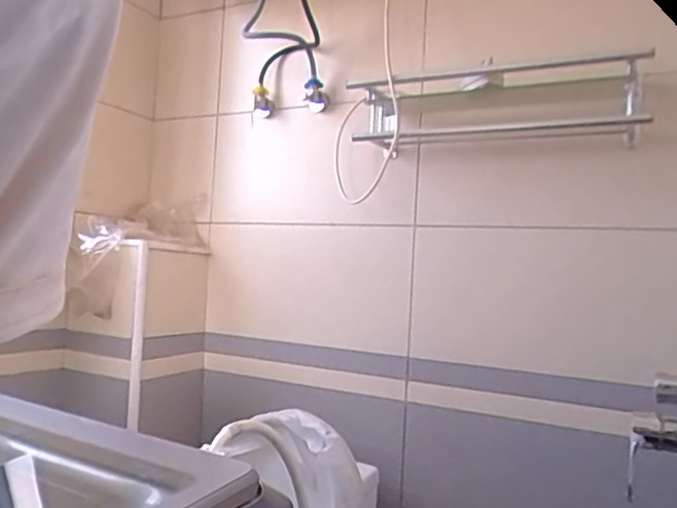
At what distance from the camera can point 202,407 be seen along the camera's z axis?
157.0 centimetres

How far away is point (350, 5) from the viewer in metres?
1.434

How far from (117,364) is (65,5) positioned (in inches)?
52.66

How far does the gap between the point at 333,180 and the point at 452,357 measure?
0.508 metres

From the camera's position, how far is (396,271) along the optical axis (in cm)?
140.5

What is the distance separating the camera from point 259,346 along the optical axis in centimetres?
157.2

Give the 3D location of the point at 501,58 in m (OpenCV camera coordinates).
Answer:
(0.324, -0.389, 1.213)

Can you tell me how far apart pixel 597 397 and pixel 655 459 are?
0.154 m

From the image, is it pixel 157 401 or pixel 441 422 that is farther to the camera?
pixel 157 401

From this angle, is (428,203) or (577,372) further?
(428,203)

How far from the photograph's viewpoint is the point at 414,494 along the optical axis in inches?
55.15

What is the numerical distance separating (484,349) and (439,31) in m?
0.718

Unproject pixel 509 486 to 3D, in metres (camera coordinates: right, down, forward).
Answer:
(0.373, 0.507, 1.328)

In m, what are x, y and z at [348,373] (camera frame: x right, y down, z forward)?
(0.024, 0.289, 1.470)

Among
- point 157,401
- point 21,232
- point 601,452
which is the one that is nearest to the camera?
point 21,232

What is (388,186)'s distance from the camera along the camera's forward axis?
1439mm

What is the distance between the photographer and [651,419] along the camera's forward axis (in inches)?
29.25

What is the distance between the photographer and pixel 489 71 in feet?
3.985

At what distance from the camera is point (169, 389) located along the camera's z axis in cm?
157.6

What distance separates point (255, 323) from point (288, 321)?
9.0cm

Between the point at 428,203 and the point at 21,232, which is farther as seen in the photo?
the point at 428,203

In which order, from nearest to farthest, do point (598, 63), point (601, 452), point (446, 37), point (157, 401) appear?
point (598, 63) → point (601, 452) → point (446, 37) → point (157, 401)

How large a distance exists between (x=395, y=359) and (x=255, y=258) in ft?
1.512
